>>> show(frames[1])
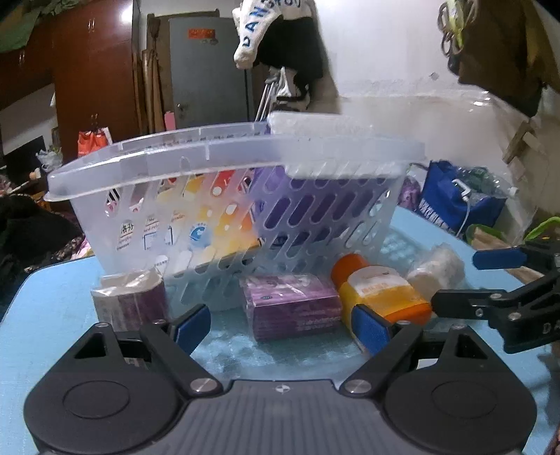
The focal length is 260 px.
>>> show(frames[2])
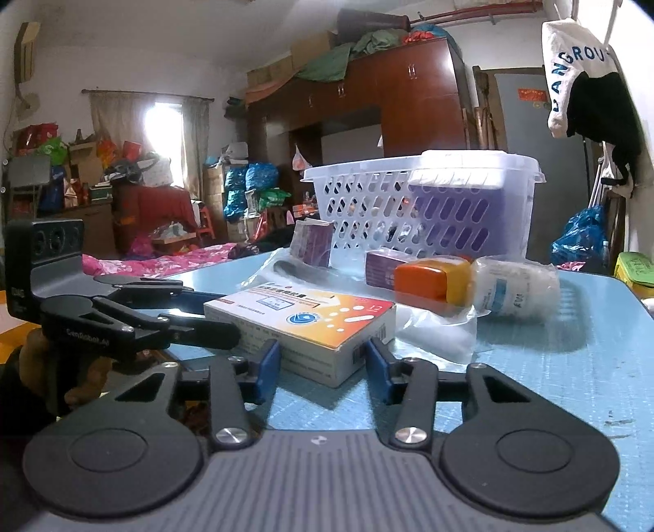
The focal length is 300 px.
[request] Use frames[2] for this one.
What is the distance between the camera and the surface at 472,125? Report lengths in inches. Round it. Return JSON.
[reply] {"value_in": 89}
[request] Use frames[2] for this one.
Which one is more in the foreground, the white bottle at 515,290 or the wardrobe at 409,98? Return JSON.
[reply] {"value": "white bottle"}
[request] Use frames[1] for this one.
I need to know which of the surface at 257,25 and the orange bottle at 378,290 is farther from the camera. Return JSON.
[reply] {"value": "surface at 257,25"}
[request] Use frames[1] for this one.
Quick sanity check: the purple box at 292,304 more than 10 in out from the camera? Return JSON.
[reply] {"value": false}
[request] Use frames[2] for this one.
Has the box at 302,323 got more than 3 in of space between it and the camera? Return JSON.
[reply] {"value": true}
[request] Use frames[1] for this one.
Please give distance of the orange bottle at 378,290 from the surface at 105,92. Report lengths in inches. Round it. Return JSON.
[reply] {"value_in": 98}
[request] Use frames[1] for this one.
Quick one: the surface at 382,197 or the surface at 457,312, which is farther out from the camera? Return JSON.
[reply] {"value": "surface at 382,197"}
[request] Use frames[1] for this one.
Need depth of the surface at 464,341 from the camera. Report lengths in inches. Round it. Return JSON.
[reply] {"value_in": 3}
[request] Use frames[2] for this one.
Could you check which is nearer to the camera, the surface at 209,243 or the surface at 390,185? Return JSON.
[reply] {"value": "surface at 390,185"}
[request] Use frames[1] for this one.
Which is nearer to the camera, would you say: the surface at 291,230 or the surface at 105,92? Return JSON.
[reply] {"value": "surface at 291,230"}
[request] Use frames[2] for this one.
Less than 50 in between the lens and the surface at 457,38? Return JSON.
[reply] {"value": false}
